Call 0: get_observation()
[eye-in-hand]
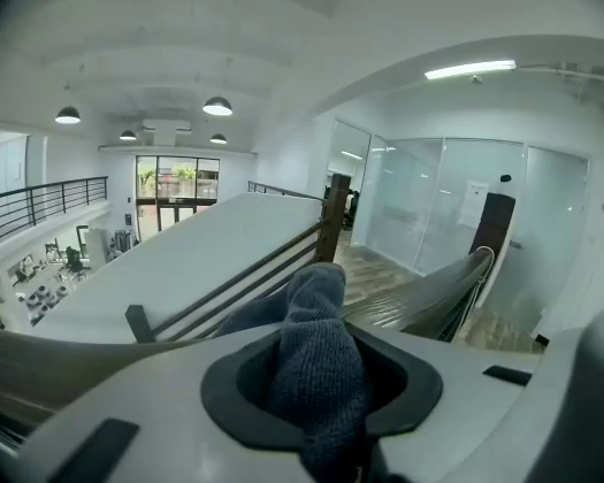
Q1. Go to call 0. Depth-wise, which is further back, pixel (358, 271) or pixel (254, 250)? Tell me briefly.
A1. Depth comparison of pixel (358, 271) and pixel (254, 250): the farther is pixel (358, 271).

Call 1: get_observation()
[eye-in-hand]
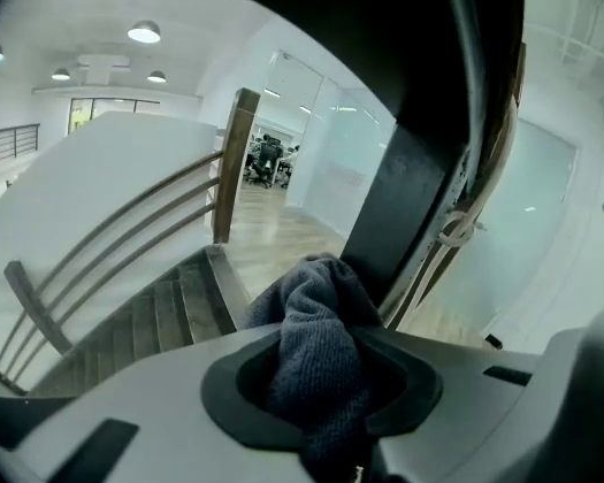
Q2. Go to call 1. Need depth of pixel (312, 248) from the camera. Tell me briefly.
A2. From where the picture was taken, pixel (312, 248) is about 7 ft away.

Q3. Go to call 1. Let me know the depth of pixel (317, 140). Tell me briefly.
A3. Relative to the camera, pixel (317, 140) sits at a depth of 9 ft.

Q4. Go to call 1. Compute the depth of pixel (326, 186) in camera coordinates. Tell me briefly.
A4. The distance between the lens and pixel (326, 186) is 10 ft.

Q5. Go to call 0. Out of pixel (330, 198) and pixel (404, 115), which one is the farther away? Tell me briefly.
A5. Between pixel (404, 115) and pixel (330, 198), the one that lies farther from the camera is pixel (404, 115).

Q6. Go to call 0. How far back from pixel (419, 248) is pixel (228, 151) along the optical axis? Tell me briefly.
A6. The depth gap between pixel (419, 248) and the farther pixel (228, 151) is 11 ft.

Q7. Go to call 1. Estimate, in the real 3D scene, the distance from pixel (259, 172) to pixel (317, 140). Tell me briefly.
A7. Between pixel (259, 172) and pixel (317, 140), the distance is 6 ft.

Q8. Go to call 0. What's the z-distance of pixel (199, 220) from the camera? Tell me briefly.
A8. Relative to the camera, pixel (199, 220) sits at a depth of 5 ft.

